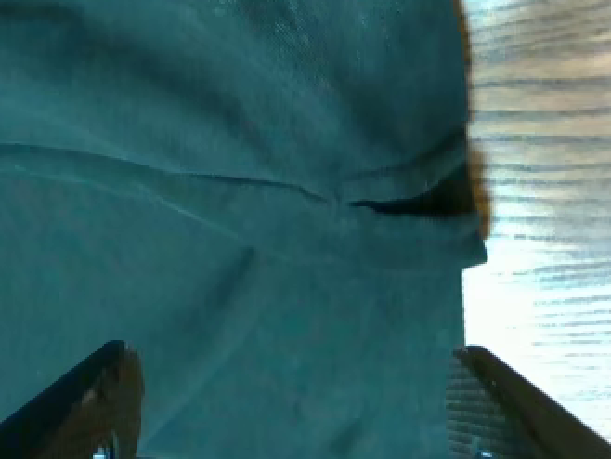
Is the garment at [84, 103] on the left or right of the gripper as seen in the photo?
Left
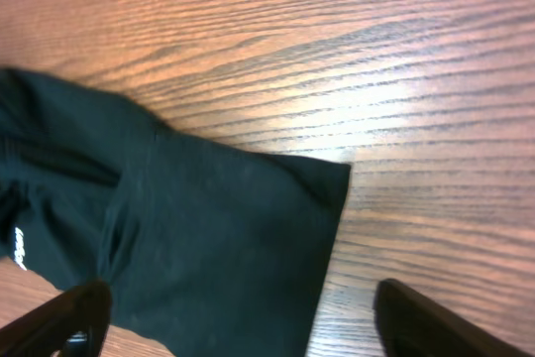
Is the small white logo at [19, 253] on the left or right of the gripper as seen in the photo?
Left
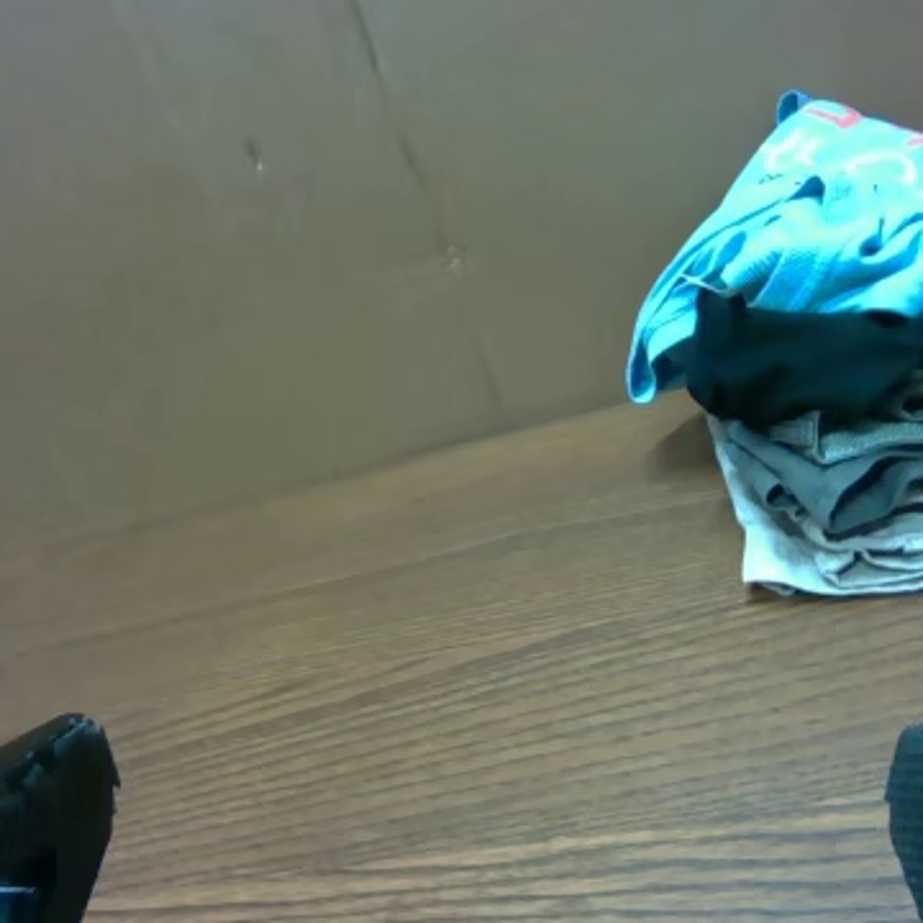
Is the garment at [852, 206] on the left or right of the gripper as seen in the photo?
Right
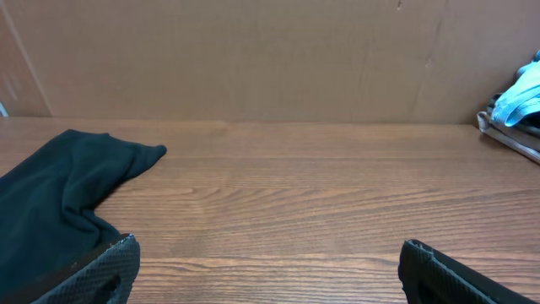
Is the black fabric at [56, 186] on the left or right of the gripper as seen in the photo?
Left
